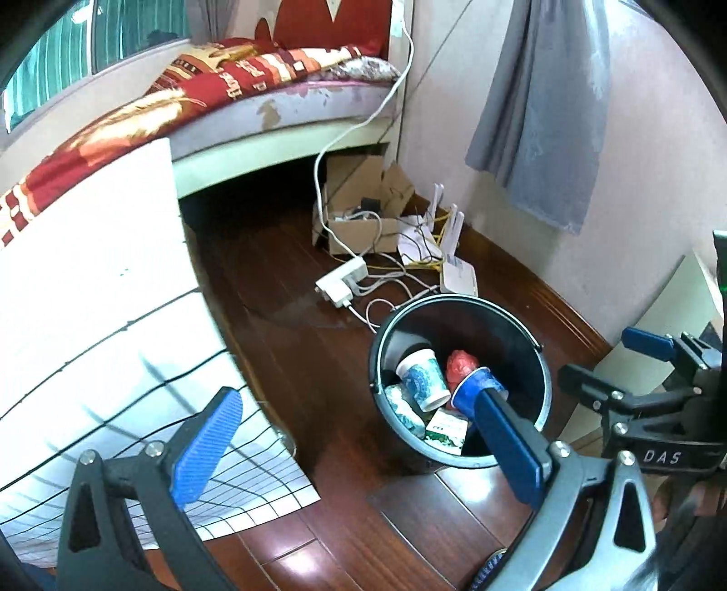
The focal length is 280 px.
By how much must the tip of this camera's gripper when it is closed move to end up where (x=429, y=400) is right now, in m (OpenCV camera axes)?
(0.111, 0.102, 0.263)

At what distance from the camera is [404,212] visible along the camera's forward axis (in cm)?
97.1

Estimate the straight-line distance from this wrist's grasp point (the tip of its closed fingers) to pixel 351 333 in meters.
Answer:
0.49

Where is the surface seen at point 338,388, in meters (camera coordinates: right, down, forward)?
(-0.034, 0.157, 0.539)

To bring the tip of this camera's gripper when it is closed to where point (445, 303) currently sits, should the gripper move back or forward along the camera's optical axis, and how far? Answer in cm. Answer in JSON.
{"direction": "forward", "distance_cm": 24.9}

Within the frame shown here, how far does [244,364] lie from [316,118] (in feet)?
2.06

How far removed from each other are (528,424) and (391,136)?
963 millimetres

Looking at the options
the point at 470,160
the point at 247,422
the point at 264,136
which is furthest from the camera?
the point at 264,136

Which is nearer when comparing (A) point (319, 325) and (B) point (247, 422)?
(B) point (247, 422)

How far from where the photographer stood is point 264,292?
0.70 metres

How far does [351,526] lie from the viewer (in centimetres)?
36.8

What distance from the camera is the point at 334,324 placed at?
0.64 meters

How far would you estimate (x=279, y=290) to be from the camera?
0.70 m

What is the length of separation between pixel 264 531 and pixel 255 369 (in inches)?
13.21

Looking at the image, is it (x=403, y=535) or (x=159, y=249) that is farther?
(x=403, y=535)

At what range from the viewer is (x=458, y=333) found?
421 mm

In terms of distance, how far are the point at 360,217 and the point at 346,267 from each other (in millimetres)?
267

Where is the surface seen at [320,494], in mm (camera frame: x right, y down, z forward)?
(-62, 322, 404)

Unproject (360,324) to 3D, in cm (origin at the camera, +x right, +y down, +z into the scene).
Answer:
(0.9, 3.4, 64.0)

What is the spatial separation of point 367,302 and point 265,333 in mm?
256

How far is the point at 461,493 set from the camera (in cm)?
40.0

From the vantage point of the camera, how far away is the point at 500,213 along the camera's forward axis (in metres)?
0.69

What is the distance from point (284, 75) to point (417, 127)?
1.545 ft

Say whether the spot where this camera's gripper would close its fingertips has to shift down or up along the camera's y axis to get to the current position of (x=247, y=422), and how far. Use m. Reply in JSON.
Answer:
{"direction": "down", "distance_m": 0.048}

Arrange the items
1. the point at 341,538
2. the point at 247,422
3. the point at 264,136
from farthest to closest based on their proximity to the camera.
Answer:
the point at 264,136 → the point at 341,538 → the point at 247,422

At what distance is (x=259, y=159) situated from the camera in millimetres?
605

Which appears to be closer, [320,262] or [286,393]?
[286,393]
